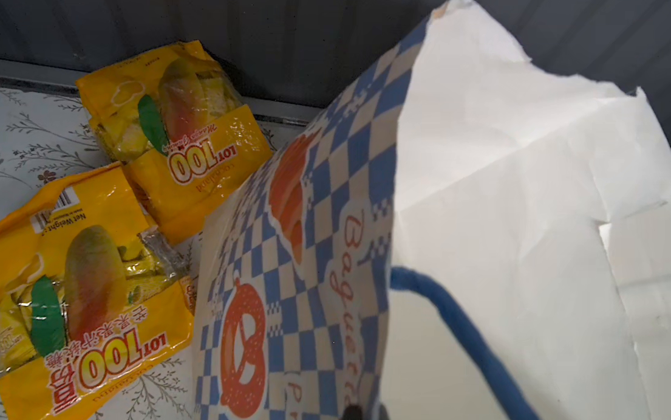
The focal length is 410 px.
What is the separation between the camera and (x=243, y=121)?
0.42m

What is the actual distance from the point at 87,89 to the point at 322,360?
40.2 cm

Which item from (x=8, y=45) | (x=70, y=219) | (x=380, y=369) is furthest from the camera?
(x=8, y=45)

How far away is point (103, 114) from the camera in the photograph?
40.2cm

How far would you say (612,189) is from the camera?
0.762ft

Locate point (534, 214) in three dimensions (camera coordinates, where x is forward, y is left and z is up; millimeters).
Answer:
(239, -121, -2)

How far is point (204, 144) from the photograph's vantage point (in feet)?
1.37

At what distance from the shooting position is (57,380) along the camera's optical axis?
311 millimetres

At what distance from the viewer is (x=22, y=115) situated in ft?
1.45

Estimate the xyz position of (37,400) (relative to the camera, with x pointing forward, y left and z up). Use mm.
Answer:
(306, 207, -124)

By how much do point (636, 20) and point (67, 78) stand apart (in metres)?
0.61

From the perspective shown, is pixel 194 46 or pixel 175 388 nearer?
pixel 175 388

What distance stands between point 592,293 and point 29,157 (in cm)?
51.0

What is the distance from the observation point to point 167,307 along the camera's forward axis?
34.3 centimetres

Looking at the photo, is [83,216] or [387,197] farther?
[83,216]

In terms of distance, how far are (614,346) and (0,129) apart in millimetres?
565

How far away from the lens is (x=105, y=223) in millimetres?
356

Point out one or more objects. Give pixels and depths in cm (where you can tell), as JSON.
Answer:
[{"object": "yellow packet", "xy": [76, 297], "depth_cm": 33.3}, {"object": "blue cord handle", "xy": [473, 355]}]
